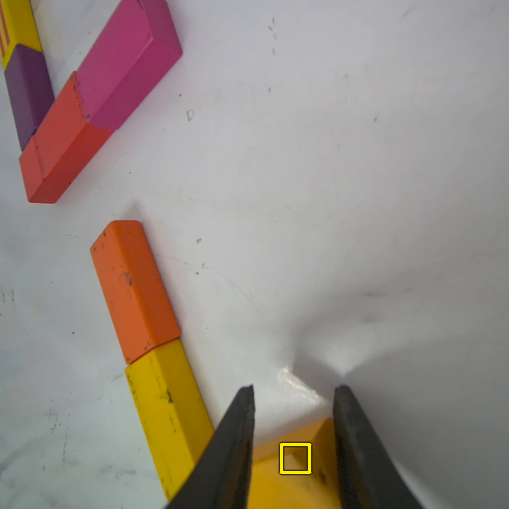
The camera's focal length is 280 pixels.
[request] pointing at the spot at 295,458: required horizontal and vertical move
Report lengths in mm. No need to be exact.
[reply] right by 1 mm / down by 7 mm
